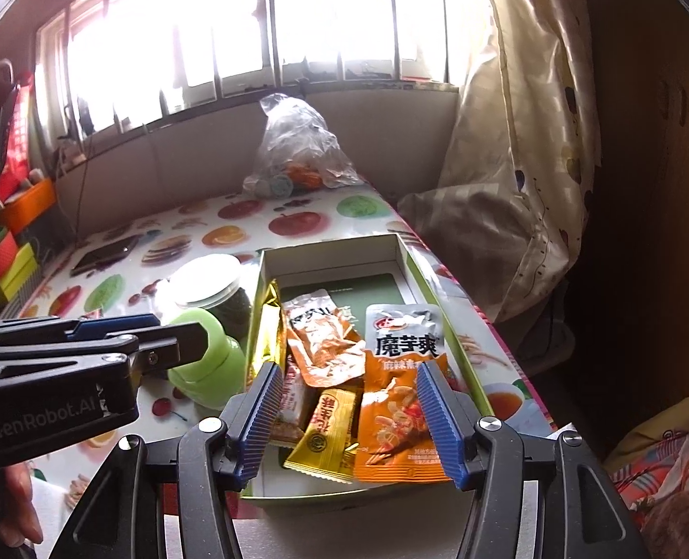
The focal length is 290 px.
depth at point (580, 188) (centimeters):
41.6
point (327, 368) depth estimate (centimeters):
20.0
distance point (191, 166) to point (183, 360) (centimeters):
62.6
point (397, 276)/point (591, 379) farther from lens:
point (591, 379)
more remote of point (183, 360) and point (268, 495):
point (268, 495)
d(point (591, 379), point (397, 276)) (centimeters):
70.9
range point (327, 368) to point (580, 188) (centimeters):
57.3
